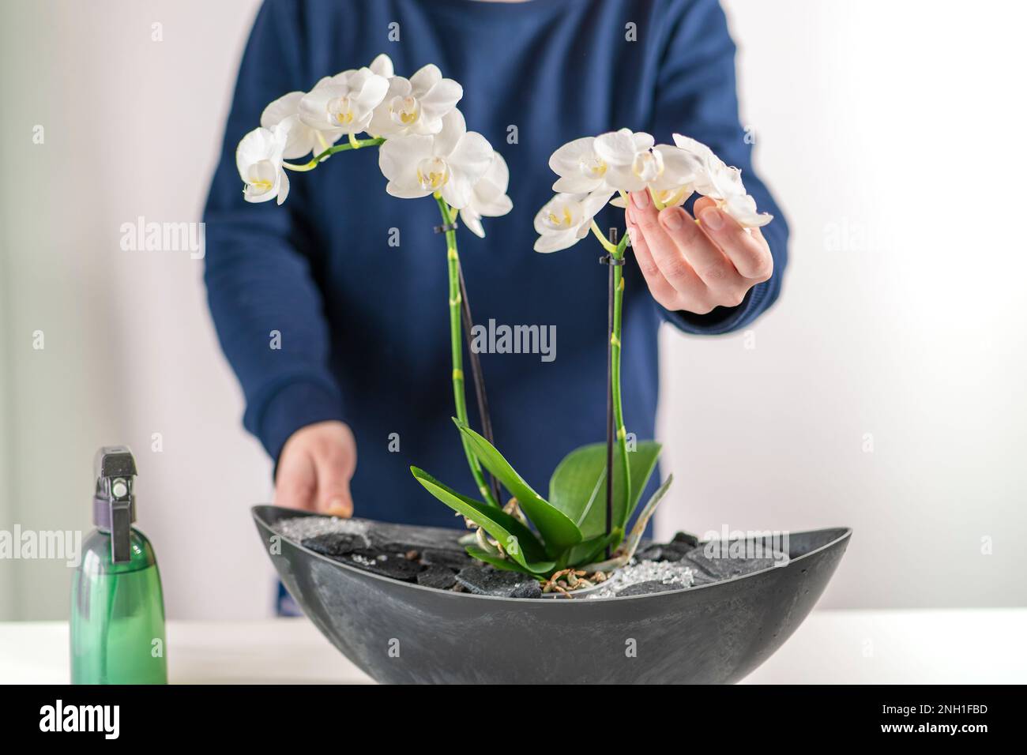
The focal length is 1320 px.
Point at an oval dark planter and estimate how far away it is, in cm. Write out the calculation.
Pixel: (557, 625)
Edge pixels: (302, 608), (799, 621)
Span in pixels = √((799 − 302)² + (621 − 608)²) = 497 px
Physical span ≈ 35.9 cm
Depth = focal length × physical span / span in pixels = 1320 × 35.9 / 497 = 95.3 cm
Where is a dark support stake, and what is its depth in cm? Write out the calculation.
Pixel: (610, 415)
Edge pixels: (608, 557), (610, 265)
Span in pixels = √((610 − 608)² + (557 − 265)²) = 292 px
Physical span ≈ 23.3 cm
Depth = focal length × physical span / span in pixels = 1320 × 23.3 / 292 = 105.3 cm
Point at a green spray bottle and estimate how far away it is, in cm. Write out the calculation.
Pixel: (116, 587)
Edge pixels: (114, 446), (118, 682)
Span in pixels = √((118 − 114)² + (682 − 446)²) = 236 px
Physical span ≈ 18.2 cm
Depth = focal length × physical span / span in pixels = 1320 × 18.2 / 236 = 101.8 cm
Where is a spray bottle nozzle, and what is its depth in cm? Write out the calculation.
Pixel: (115, 497)
Edge pixels: (113, 446), (118, 562)
Span in pixels = √((118 − 113)² + (562 − 446)²) = 116 px
Physical span ≈ 8.8 cm
Depth = focal length × physical span / span in pixels = 1320 × 8.8 / 116 = 100.1 cm
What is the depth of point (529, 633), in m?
0.933
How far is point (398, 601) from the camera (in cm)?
94.8
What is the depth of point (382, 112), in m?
0.958
